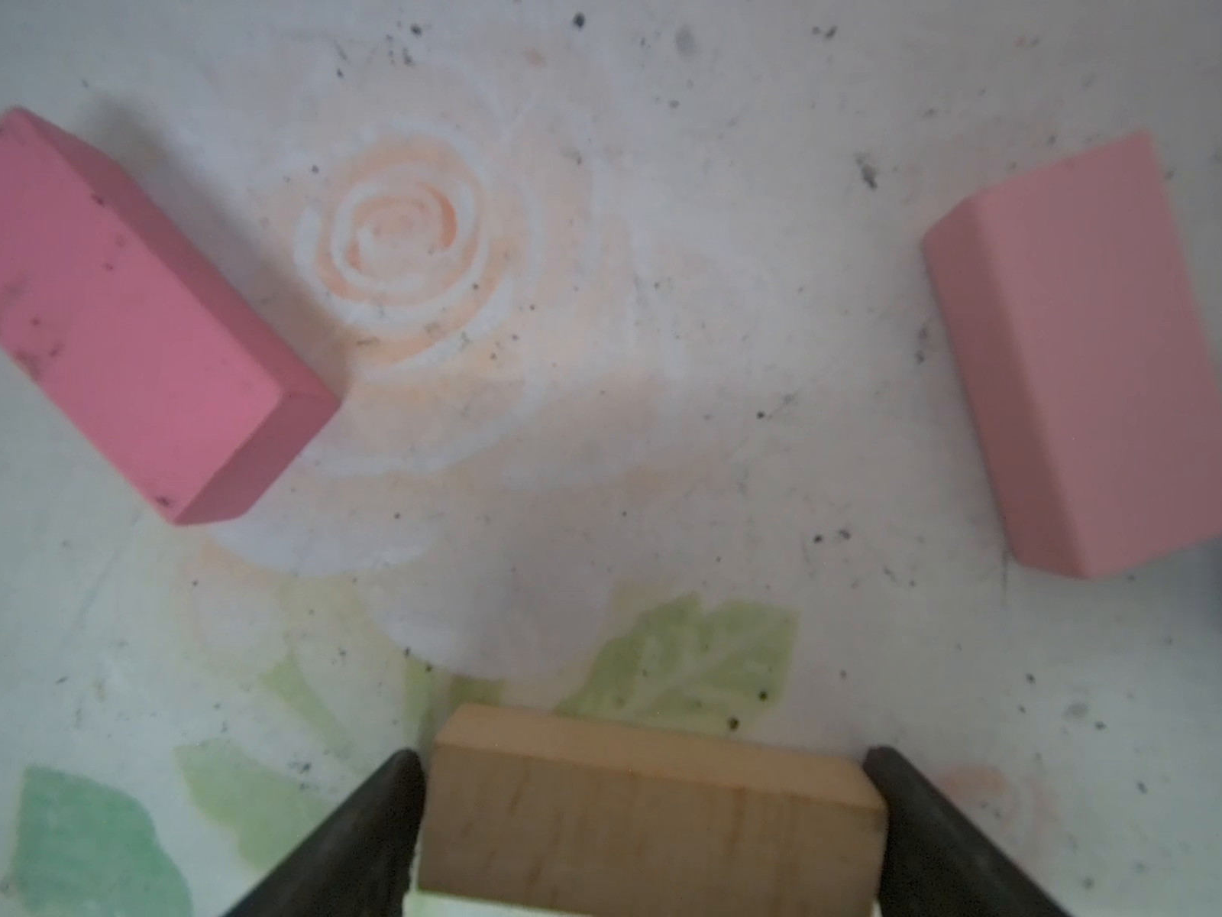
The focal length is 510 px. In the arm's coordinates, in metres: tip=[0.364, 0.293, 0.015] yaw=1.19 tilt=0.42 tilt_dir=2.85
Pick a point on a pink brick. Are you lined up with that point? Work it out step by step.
Pink brick: pixel (54, 250)
Spot straight below the gripper: (637, 780)
Gap right in the image ~ -0.092 m
Gap up in the image ~ 0.086 m
Image right, in the arm's axes = (cos(yaw), sin(yaw)) = (cos(1.19), sin(1.19)) = (0.372, 0.928)
Image up, in the arm's axes = (-sin(yaw), cos(yaw)) = (-0.928, 0.372)
Move = gap right * image right + gap up * image up = -0.092 * (0.372, 0.928) + 0.086 * (-0.928, 0.372) = (-0.114, -0.053) m
Target = tip + move = (0.364, 0.293) + (-0.114, -0.053) = (0.250, 0.240) m
Length of the move = sqrt((-0.114)**2 + (-0.053)**2) = 0.126 m
Lined up (within 0.02 m)? 0.126 >= 0.02, so no
